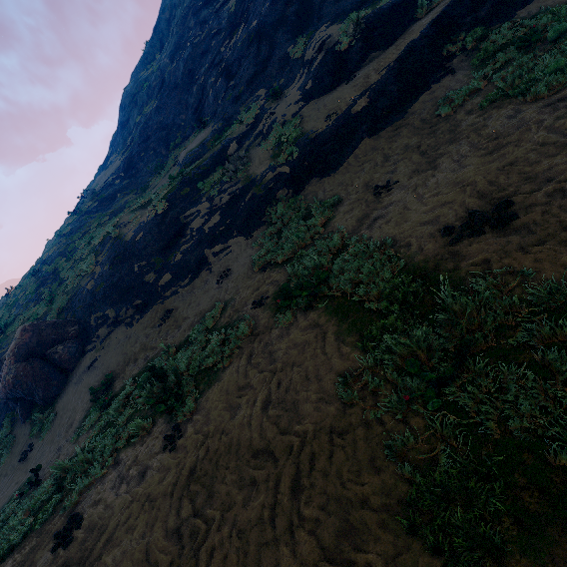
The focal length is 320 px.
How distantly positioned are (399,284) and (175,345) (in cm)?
702

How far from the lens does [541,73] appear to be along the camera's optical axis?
221 inches

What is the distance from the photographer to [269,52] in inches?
640

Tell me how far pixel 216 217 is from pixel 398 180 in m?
7.80

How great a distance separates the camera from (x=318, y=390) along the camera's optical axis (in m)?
3.92

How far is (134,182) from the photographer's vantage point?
2416cm

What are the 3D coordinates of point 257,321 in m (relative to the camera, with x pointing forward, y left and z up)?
(6.67, 0.56, -0.80)

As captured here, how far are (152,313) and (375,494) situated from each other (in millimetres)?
11198

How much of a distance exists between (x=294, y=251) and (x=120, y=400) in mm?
6223

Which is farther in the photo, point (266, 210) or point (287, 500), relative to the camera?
point (266, 210)

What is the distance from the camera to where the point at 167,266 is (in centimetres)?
1314

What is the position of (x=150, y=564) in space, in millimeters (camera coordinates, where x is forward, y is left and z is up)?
(3638, 1504, -3163)

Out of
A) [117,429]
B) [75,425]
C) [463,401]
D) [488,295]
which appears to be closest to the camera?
[463,401]

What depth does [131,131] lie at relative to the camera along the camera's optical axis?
30836mm

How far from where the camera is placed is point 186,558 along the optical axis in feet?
11.2

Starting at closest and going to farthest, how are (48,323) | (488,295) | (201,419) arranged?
1. (488,295)
2. (201,419)
3. (48,323)

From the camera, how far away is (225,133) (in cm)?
1626

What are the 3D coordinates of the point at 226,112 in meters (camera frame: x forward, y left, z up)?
(17.55, 3.20, 9.50)

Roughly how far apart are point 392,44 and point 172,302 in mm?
12421

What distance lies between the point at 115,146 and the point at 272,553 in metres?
38.8

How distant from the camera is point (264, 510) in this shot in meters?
3.21

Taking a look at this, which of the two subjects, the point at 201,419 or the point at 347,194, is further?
the point at 347,194

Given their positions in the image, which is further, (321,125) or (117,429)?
(321,125)
